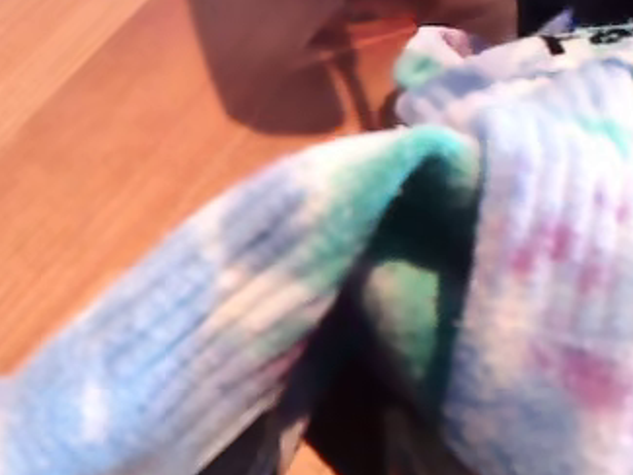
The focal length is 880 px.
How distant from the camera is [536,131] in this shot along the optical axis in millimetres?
128

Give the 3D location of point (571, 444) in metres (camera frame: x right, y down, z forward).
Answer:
(0.034, 0.028, 0.117)

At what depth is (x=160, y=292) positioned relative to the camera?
0.125 m

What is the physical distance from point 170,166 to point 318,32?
6.0cm

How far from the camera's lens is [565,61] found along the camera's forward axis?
146 mm

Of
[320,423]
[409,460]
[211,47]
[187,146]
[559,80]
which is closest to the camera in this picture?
[409,460]

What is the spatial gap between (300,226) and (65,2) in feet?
0.507

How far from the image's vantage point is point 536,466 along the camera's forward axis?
117 millimetres

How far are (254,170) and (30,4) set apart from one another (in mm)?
85

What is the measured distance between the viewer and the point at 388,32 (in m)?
0.240

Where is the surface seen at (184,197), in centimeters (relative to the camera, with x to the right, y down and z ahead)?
(-3.1, -0.9, 20.5)

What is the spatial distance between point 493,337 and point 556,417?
0.044 feet

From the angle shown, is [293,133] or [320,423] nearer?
[320,423]

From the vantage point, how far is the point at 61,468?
124 millimetres

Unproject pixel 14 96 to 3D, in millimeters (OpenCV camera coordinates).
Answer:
(-76, -35, 222)

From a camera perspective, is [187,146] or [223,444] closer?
[223,444]

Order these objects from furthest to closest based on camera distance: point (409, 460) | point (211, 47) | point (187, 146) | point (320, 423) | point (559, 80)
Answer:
point (211, 47) > point (187, 146) > point (320, 423) > point (559, 80) > point (409, 460)

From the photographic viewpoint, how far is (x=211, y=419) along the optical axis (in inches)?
4.93

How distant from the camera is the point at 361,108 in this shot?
223 millimetres

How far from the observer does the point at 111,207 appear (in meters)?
0.202

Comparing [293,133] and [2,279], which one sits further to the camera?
[293,133]

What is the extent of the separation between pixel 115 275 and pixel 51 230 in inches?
0.78

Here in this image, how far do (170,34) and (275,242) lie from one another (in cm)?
13.4
